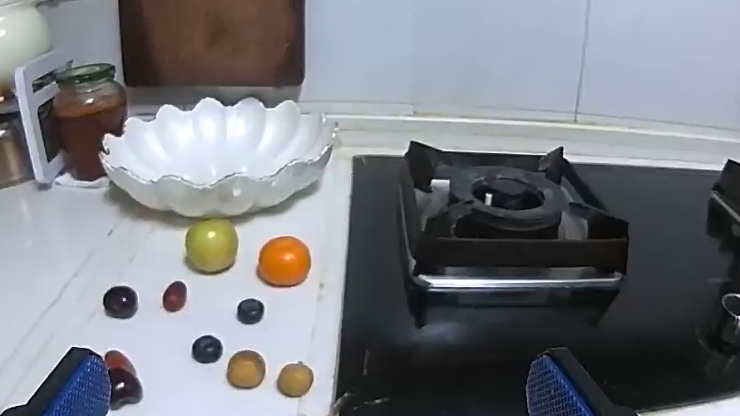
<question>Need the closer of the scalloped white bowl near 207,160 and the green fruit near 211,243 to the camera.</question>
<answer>green fruit</answer>
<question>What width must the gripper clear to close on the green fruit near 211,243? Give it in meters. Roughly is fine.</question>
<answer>0.05</answer>
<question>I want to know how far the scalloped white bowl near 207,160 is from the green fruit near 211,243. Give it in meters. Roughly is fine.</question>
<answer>0.26</answer>
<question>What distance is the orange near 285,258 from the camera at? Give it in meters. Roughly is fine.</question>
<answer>0.43</answer>
